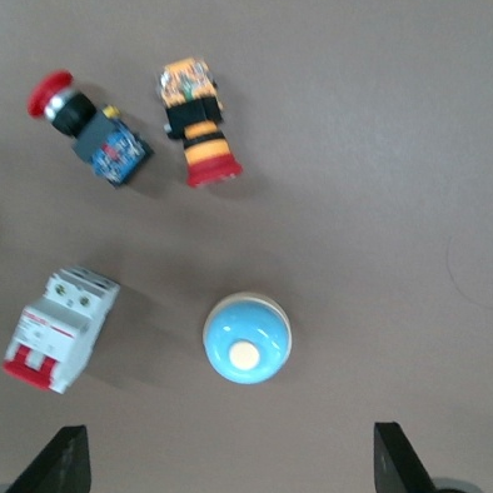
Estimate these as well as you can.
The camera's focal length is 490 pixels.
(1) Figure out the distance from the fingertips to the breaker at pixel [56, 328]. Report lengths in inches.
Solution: 7.1 inches.
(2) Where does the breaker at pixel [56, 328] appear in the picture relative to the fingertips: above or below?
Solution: Above.
